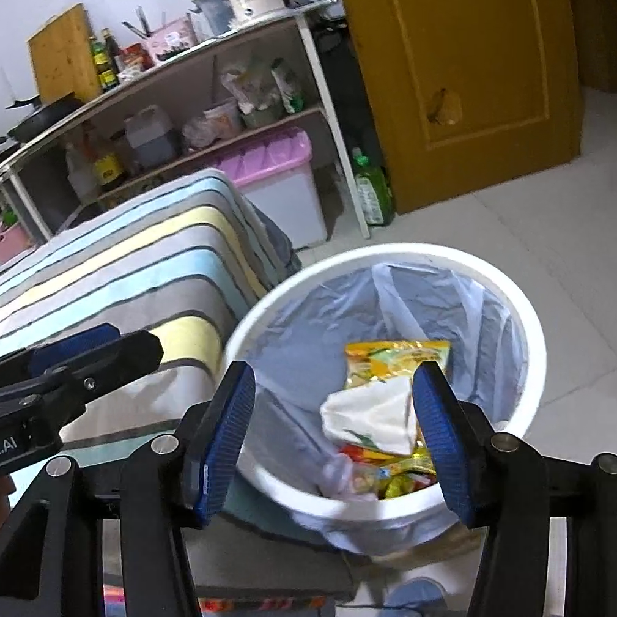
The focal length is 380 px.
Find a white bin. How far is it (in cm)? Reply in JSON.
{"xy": [365, 527], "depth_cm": 17.1}
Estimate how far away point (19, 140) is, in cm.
88.7
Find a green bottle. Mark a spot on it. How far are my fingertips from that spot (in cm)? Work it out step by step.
Where the fingertips would meet: at (333, 381), depth ≈ 12.9 cm
Green bottle: at (372, 184), depth ≈ 112.8 cm
Forward = object depth - fingertip depth = 112.8 - 12.9 = 99.9 cm
Right of the fingertips ≈ 12.6 cm
Down from the fingertips ≈ -32.0 cm
Distance = √(forward² + right² + down²) = √(99.9² + 12.6² + (-32.0)²) = 105.7 cm
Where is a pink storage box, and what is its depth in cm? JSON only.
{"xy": [273, 173], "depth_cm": 104.0}
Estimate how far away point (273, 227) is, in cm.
67.4
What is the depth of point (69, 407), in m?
0.103
